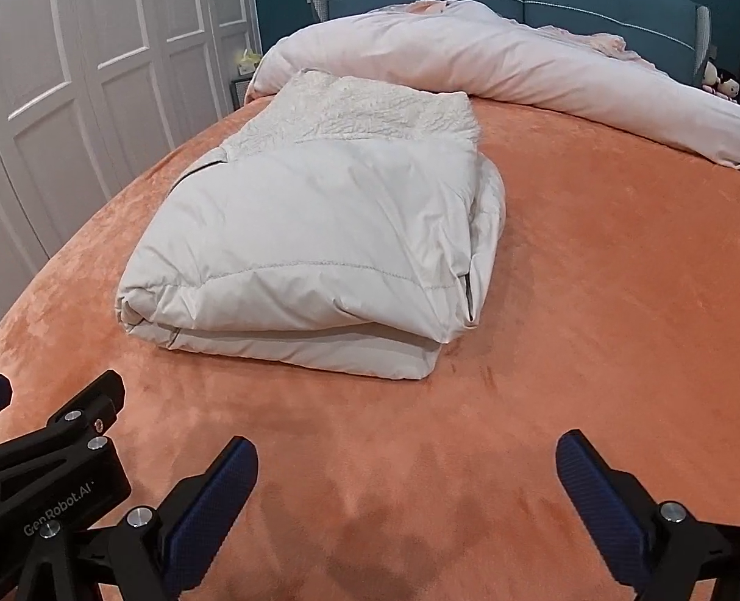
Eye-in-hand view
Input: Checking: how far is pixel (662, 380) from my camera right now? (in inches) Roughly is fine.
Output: 8
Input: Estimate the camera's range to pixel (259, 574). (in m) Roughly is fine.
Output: 0.16
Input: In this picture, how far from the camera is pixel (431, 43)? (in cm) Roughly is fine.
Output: 73
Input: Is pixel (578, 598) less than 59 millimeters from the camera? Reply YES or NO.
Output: NO
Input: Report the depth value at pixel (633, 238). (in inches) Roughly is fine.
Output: 14
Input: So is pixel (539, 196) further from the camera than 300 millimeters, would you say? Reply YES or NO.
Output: YES
